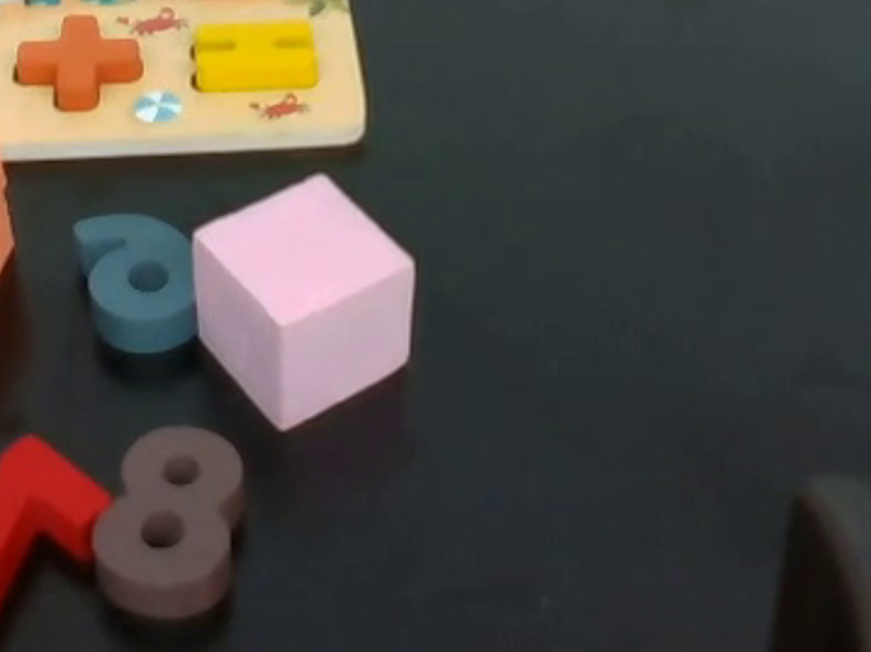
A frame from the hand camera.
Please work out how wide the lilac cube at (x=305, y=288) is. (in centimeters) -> 5.4 centimetres, roughly.
